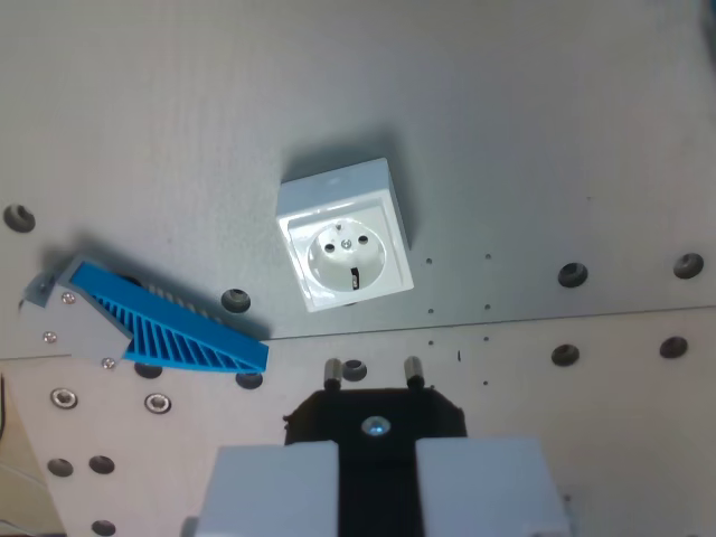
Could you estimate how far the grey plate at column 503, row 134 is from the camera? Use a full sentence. In this image, the depth of the grey plate at column 503, row 134 is roughly 37.6 centimeters.
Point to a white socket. column 342, row 235
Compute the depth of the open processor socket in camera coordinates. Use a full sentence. I can't see the open processor socket here.
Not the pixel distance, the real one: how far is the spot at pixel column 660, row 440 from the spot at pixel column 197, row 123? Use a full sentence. The distance separating the spot at pixel column 660, row 440 and the spot at pixel column 197, row 123 is roughly 38.5 centimeters.
